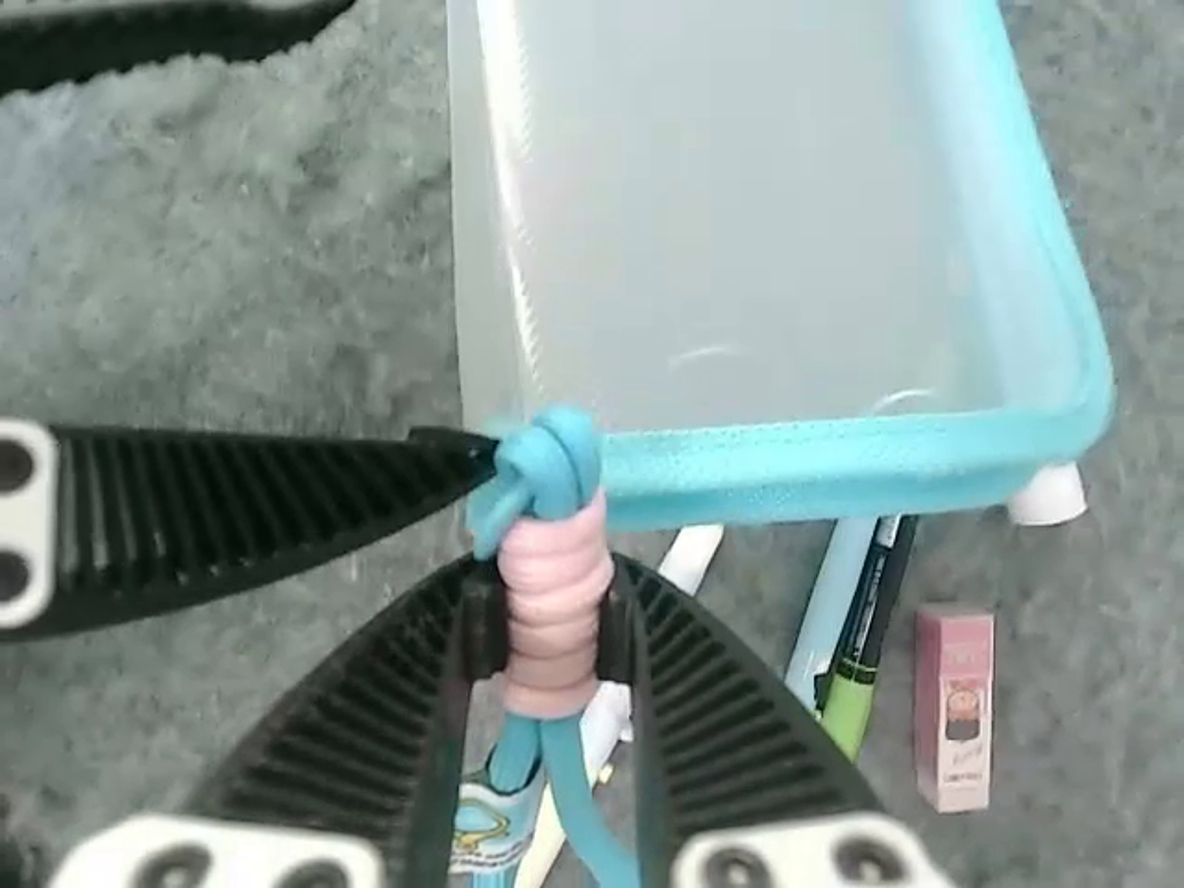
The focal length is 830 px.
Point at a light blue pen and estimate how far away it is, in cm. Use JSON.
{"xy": [840, 568], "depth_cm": 24.0}
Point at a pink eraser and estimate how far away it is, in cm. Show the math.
Location: (955, 633)
Edge pixels: (953, 605), (953, 811)
Apparent span = 811 − 605 = 206 px
Physical span ≈ 6.0 cm
Depth = focal length × physical span ÷ apparent span = 830 × 6.0 ÷ 206 = 24.2 cm
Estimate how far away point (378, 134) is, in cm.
22.1
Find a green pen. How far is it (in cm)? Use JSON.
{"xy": [861, 642], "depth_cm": 24.1}
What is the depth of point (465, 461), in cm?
13.7
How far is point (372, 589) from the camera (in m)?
0.234
